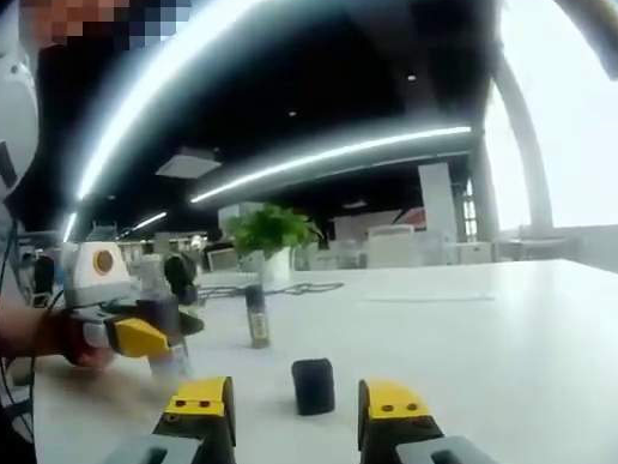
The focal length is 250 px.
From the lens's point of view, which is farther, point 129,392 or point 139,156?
point 139,156

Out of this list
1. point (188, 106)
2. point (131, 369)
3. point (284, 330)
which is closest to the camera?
point (131, 369)

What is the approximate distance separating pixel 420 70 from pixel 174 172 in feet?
13.425

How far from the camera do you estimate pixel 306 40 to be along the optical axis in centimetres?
192.3

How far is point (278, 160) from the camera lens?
4.444 m

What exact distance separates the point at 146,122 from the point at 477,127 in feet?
16.295

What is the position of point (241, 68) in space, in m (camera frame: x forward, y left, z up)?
(2.229, 0.696, 1.751)

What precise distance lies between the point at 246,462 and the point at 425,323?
0.302m

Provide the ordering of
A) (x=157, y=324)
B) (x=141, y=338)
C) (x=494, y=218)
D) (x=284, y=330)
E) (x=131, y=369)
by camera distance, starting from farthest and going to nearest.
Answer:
(x=494, y=218)
(x=284, y=330)
(x=131, y=369)
(x=157, y=324)
(x=141, y=338)

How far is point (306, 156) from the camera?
424.0 cm

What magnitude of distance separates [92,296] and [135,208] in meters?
6.033

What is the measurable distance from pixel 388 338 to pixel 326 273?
0.808 m

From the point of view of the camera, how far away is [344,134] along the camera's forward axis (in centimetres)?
381.0

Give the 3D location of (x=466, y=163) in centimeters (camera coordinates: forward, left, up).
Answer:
(459.4, -336.9, 155.7)

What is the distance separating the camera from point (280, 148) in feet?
13.374

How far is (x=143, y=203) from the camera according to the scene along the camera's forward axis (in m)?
4.890

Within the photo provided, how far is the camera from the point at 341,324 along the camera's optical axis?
37.4 centimetres

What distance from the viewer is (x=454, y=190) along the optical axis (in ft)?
15.665

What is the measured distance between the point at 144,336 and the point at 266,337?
188mm

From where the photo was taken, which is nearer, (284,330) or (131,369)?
(131,369)

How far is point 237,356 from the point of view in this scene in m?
0.269

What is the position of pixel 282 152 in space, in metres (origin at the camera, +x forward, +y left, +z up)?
(4.250, 0.458, 1.377)
